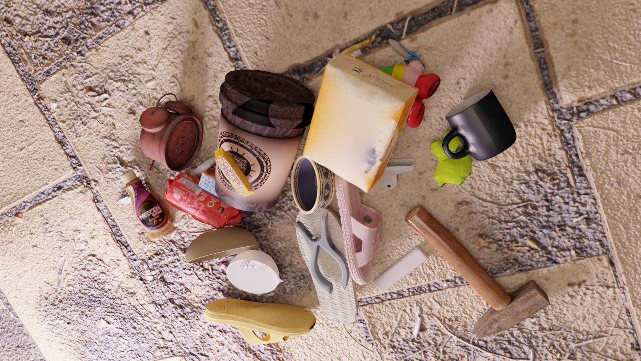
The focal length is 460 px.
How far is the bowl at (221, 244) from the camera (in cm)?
97.4
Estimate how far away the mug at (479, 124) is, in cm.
77.4
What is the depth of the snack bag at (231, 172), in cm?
80.2
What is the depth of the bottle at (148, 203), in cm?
104.0
